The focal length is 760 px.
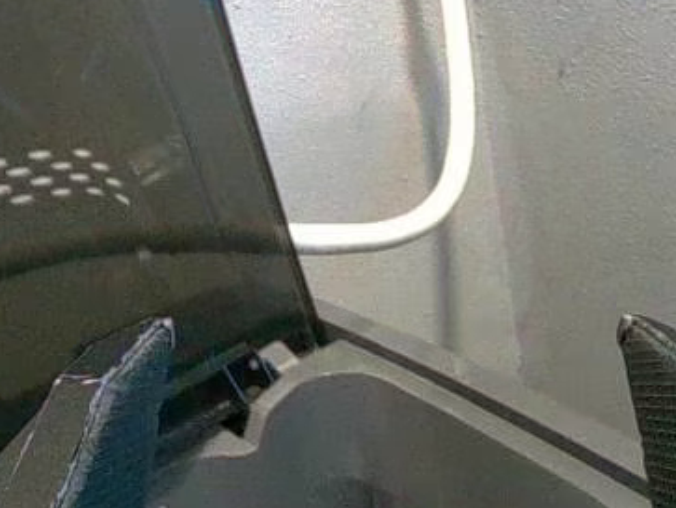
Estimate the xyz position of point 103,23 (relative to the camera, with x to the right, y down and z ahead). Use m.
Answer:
(-0.103, -0.101, 0.324)

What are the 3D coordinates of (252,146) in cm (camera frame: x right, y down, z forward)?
(-4.3, -5.5, 38.1)

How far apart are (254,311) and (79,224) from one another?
0.351ft

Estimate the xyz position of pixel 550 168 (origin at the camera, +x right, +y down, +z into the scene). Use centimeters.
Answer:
(20.2, -8.2, 73.5)

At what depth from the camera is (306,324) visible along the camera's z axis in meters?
0.418

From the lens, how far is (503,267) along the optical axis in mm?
787

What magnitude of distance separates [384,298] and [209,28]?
0.381 meters

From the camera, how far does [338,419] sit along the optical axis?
0.388 metres

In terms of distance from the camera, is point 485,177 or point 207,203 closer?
point 207,203

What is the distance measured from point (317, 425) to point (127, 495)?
12.05 inches

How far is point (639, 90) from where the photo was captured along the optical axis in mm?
641

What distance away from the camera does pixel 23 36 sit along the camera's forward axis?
0.305m

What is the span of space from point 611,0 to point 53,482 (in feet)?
2.162

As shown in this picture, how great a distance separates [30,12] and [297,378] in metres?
0.213

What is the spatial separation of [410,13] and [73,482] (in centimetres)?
65.5

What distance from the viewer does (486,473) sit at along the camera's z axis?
1.128 ft

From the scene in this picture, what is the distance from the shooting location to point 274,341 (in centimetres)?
40.7

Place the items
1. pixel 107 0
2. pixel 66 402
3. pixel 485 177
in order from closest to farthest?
pixel 66 402
pixel 107 0
pixel 485 177

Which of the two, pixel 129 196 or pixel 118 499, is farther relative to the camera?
pixel 129 196

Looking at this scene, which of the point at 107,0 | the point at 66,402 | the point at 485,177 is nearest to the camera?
the point at 66,402

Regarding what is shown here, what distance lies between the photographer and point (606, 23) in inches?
25.39

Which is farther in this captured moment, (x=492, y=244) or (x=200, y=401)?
(x=492, y=244)

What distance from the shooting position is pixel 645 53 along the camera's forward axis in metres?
0.627
